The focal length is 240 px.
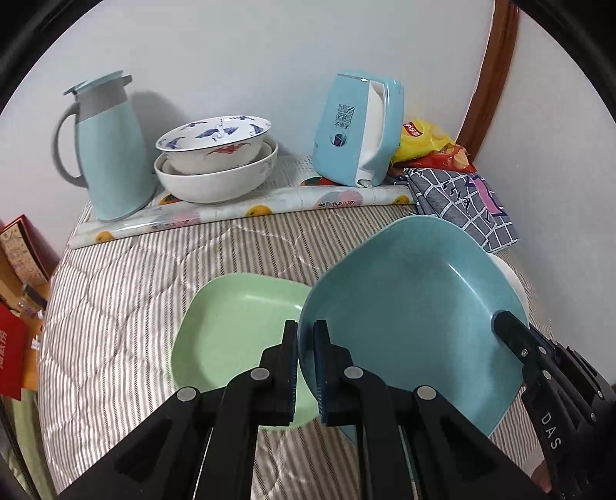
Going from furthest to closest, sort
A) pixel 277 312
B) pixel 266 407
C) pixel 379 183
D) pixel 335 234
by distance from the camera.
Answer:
pixel 379 183, pixel 335 234, pixel 277 312, pixel 266 407

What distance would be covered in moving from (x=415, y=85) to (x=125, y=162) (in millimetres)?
606

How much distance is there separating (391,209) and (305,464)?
1.284ft

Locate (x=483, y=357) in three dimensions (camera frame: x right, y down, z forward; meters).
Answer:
(0.124, 0.062, 0.120)

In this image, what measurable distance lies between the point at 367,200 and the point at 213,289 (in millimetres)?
268

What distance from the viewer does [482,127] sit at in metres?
0.447

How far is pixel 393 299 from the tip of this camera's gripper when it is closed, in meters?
0.057

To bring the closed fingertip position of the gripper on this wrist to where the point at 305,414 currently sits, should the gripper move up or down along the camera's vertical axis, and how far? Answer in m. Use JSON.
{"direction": "down", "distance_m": 0.090}

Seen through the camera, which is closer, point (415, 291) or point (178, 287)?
point (415, 291)

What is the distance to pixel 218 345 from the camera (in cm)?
20.9

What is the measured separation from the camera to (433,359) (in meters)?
0.122

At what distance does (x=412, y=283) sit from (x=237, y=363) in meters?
0.167

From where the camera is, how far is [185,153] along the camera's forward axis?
0.246 m

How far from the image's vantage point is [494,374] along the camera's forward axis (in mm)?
111

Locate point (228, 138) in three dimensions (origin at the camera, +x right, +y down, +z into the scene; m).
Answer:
(-0.138, -0.236, 0.369)

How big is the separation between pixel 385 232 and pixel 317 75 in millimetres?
408

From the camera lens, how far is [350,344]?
12.4 cm

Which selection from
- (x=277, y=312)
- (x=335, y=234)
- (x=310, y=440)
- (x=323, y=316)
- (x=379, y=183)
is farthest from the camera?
(x=379, y=183)

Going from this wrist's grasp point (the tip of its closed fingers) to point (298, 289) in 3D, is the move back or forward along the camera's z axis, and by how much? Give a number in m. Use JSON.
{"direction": "forward", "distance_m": 0.103}

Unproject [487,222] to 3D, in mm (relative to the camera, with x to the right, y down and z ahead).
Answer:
(372, -93, 368)

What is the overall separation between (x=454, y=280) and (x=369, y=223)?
0.744ft

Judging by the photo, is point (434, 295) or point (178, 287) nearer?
point (434, 295)

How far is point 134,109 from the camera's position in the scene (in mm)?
274

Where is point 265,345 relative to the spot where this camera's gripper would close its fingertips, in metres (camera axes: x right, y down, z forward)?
(-0.038, 0.040, 0.088)

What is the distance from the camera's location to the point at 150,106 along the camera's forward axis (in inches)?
11.24

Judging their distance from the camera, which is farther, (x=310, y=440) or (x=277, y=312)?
(x=277, y=312)

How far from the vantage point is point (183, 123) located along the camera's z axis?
34.0 cm
